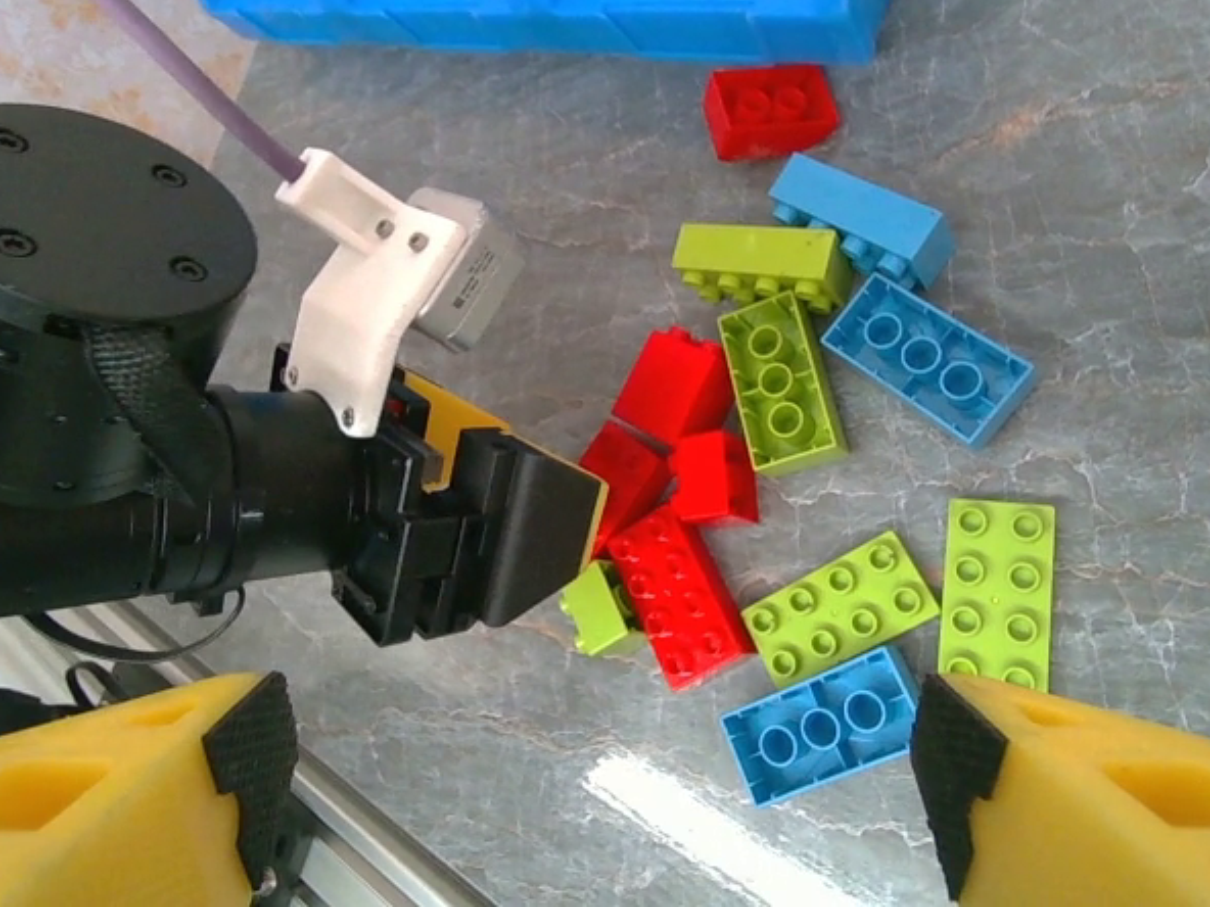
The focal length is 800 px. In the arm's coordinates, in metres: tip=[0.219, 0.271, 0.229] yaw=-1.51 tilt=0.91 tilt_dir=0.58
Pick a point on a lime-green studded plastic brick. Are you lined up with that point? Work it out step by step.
Lime-green studded plastic brick: pixel (869, 595)
Where the gripper would land if lowered straight down: (944, 675)
Gap right in the picture ≈ -0.019 m
Gap up in the picture ≈ 0.026 m
Picture right, in the arm's axes = (cos(yaw), sin(yaw)) = (cos(-1.51), sin(-1.51)) = (0.061, -0.998)
Picture up, in the arm's axes = (-sin(yaw), cos(yaw)) = (0.998, 0.061)
Move = gap right × picture right + gap up × picture up = -0.019 × (0.061, -0.998) + 0.026 × (0.998, 0.061) = (0.025, 0.021) m
New position = tip + move = (0.219, 0.271) + (0.025, 0.021) = (0.244, 0.292) m
Length of the move = √(0.025² + 0.021²) = 0.033 m
Lined up (within 0.02 m)? 0.033 ≥ 0.02, so no
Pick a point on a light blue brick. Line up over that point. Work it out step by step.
Light blue brick: pixel (943, 366)
Where the gripper would land if lowered straight down: (944, 675)
Gap right in the picture ≈ 0.014 m
Gap up in the picture ≈ 0.101 m
Picture right, in the arm's axes = (cos(yaw), sin(yaw)) = (cos(-1.51), sin(-1.51)) = (0.061, -0.998)
Picture up, in the arm's axes = (-sin(yaw), cos(yaw)) = (0.998, 0.061)
Move = gap right × picture right + gap up × picture up = 0.014 × (0.061, -0.998) + 0.101 × (0.998, 0.061) = (0.102, -0.008) m
New position = tip + move = (0.219, 0.271) + (0.102, -0.008) = (0.321, 0.263) m
Length of the move = √(0.102² + (-0.008)²) = 0.102 m
Lined up before moving (within 0.02 m)? 0.102 ≥ 0.02, so no
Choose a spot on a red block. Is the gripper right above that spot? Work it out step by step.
Red block: pixel (769, 111)
Where the gripper would land if lowered straight down: (944, 675)
Gap right in the picture ≈ -0.038 m
Gap up in the picture ≈ 0.222 m
Picture right, in the arm's axes = (cos(yaw), sin(yaw)) = (cos(-1.51), sin(-1.51)) = (0.061, -0.998)
Picture up, in the arm's axes = (-sin(yaw), cos(yaw)) = (0.998, 0.061)
Move = gap right × picture right + gap up × picture up = -0.038 × (0.061, -0.998) + 0.222 × (0.998, 0.061) = (0.219, 0.051) m
New position = tip + move = (0.219, 0.271) + (0.219, 0.051) = (0.438, 0.322) m
Length of the move = √(0.219² + 0.051²) = 0.225 m
Lined up (within 0.02 m)? 0.225 ≥ 0.02, so no
